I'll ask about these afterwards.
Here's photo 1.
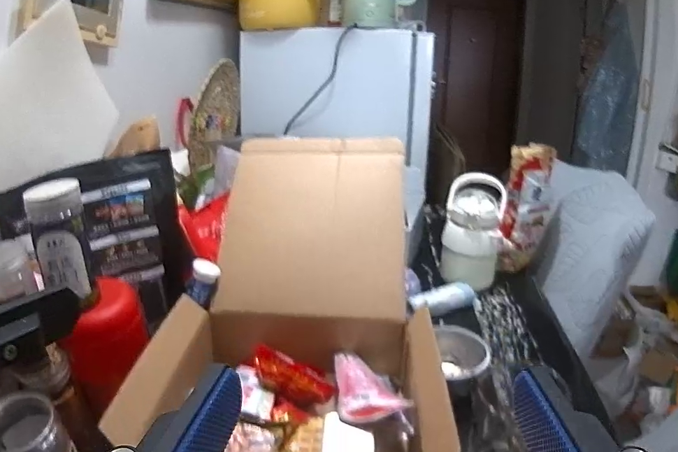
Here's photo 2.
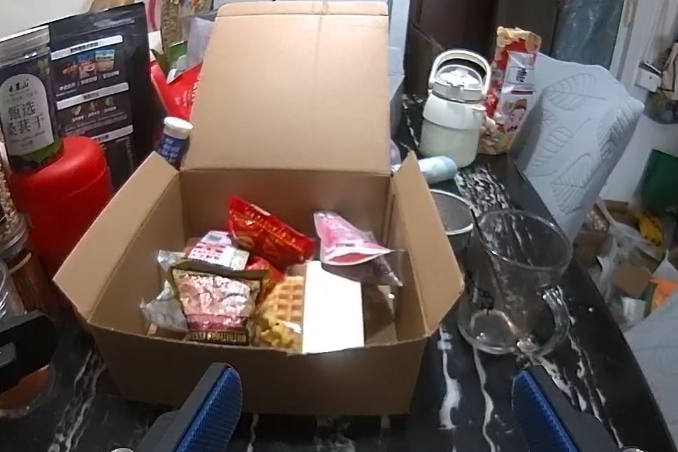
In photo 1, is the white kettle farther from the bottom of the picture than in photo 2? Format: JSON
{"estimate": "no"}
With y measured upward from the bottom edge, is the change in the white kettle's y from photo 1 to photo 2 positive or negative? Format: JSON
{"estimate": "positive"}
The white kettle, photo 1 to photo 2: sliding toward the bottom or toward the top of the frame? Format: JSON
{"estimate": "toward the top"}
